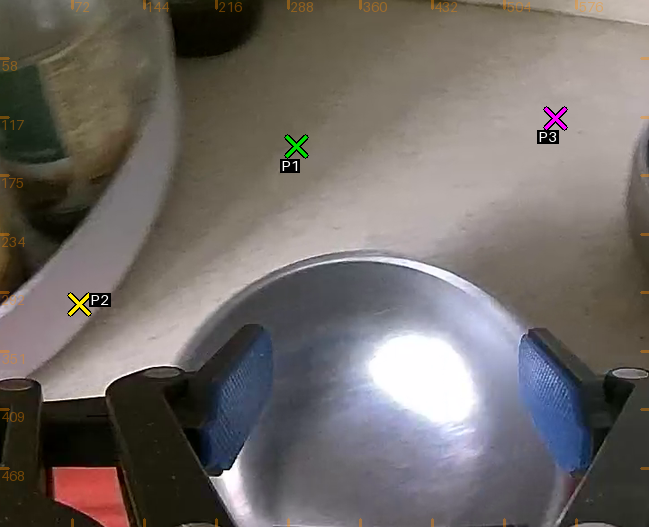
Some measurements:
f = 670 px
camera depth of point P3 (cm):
35
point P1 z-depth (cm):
33
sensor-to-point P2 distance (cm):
25
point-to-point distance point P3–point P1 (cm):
14
